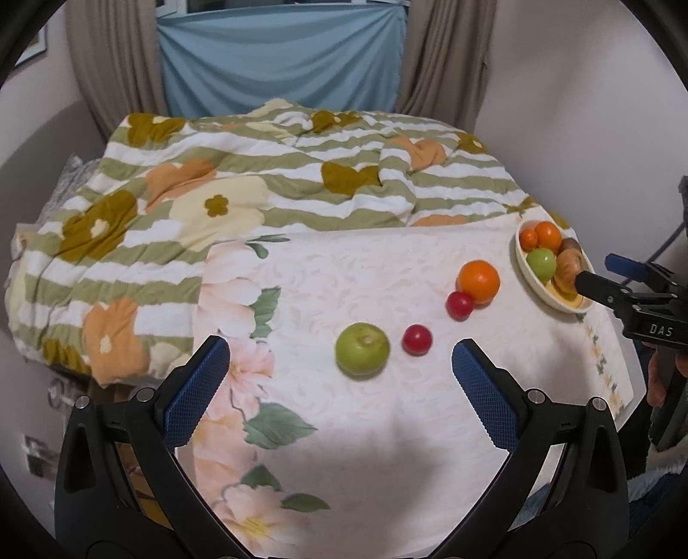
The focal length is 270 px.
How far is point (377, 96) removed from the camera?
1324mm

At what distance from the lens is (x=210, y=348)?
91mm

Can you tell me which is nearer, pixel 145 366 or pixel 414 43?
pixel 145 366

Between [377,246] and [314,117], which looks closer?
[377,246]

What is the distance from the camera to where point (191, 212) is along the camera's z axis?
604mm

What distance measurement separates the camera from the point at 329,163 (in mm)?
727

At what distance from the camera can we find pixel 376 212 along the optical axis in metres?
0.603

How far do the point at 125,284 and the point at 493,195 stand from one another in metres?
1.142

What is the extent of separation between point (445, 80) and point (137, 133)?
1495 mm

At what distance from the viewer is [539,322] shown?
0.980 feet

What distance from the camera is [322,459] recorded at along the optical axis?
0.198 meters

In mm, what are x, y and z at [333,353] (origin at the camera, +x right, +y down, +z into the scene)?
(-10, 96, 269)

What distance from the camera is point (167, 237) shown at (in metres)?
0.576

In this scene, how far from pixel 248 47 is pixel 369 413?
152.9 cm

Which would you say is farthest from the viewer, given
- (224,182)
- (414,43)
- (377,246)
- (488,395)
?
(414,43)

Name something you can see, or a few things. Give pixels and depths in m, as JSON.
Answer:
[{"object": "green apple", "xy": [362, 349], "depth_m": 0.227}, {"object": "white floral tablecloth", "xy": [344, 430], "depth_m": 0.218}, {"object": "orange", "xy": [478, 282], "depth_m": 0.291}, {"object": "striped flowered quilt", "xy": [258, 181], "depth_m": 0.676}]

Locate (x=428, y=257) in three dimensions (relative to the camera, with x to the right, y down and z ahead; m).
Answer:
(0.121, -0.007, 0.359)

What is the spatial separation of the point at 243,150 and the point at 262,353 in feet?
2.411
